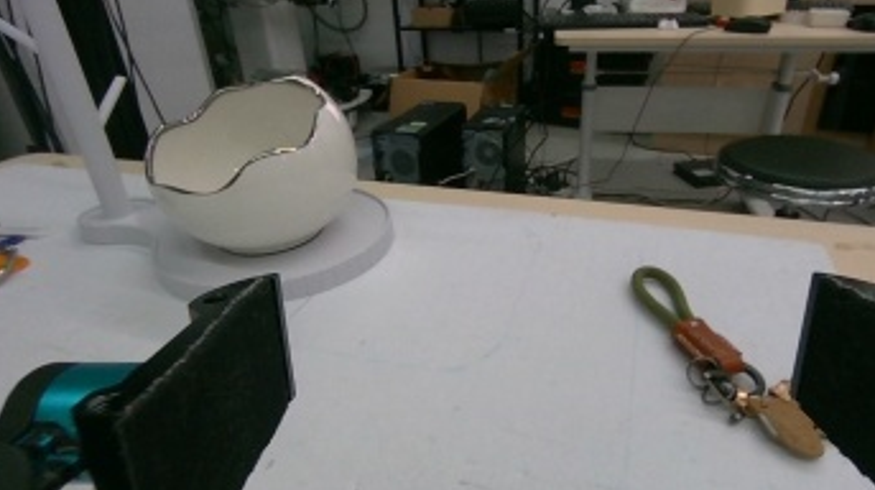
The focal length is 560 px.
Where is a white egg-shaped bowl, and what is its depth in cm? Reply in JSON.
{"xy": [251, 167], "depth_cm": 31.8}
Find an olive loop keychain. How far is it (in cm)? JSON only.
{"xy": [728, 381], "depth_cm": 26.4}
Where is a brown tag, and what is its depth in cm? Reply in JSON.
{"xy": [786, 424], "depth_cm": 24.1}
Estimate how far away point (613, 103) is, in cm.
189.2
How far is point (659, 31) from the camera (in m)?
1.46
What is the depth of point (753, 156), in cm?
107.6
